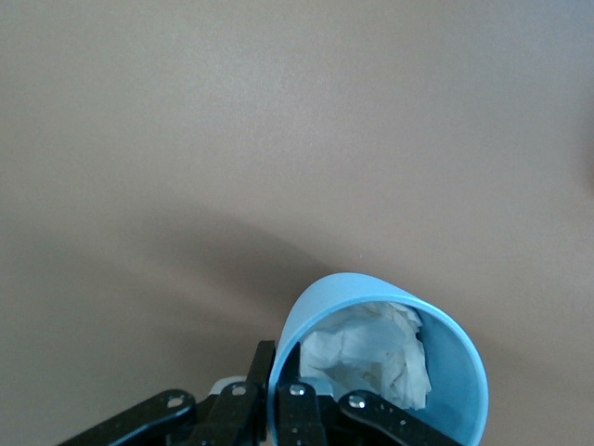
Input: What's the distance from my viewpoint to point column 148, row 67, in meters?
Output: approximately 0.226 meters
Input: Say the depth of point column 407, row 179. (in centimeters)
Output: approximately 24.5 centimeters
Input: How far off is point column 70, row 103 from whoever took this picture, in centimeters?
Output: approximately 22.6 centimeters
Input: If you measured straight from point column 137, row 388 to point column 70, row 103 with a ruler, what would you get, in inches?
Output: approximately 7.9 inches
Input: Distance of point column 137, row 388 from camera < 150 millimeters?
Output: nope
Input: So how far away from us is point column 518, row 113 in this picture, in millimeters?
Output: approximately 243 millimeters
